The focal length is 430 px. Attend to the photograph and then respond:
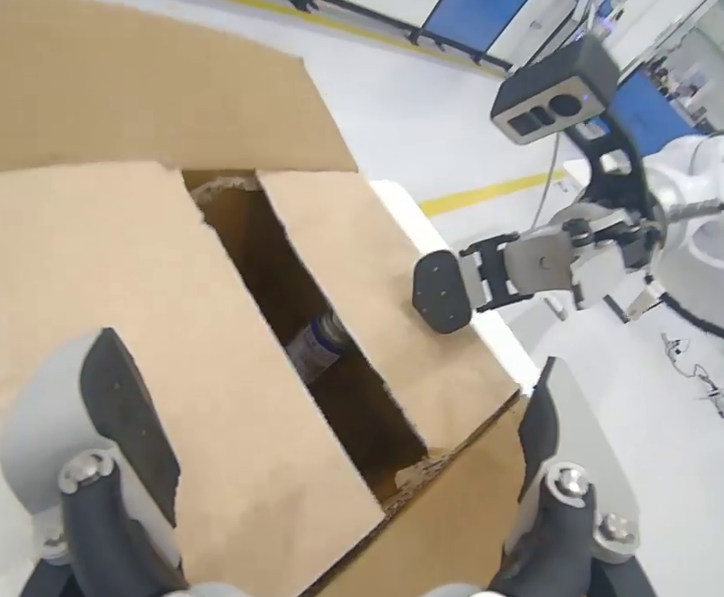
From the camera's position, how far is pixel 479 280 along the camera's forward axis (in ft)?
1.024

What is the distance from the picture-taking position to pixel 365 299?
295 millimetres

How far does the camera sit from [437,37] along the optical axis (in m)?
3.654

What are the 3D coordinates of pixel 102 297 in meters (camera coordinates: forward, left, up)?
(0.181, 0.114, 0.001)

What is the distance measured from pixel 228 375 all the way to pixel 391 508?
0.361 feet

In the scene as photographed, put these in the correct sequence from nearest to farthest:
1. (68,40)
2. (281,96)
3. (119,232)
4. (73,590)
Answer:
1. (73,590)
2. (119,232)
3. (68,40)
4. (281,96)

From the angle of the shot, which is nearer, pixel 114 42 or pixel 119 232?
pixel 119 232

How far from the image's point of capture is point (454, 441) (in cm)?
26.2

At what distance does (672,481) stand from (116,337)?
2.746 meters

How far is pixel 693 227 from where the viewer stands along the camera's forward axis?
12.59 inches

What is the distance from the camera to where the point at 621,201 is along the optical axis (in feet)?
0.942

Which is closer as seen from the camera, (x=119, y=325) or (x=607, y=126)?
(x=119, y=325)

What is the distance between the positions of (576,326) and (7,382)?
105.76 inches

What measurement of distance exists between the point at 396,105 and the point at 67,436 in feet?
9.595

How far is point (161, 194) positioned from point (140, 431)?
17.6cm

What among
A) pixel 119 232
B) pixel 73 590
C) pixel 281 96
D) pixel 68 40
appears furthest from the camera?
pixel 281 96

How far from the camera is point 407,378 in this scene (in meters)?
0.272

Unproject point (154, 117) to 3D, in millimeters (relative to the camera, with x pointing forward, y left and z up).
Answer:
(264, 128, 112)

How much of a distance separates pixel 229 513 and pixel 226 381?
5.7 centimetres

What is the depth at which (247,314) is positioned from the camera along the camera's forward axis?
0.217m

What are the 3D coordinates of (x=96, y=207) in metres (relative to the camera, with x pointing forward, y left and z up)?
(0.208, 0.132, 0.046)

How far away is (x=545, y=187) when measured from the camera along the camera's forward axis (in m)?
3.449

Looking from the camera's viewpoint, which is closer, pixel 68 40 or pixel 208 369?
pixel 208 369
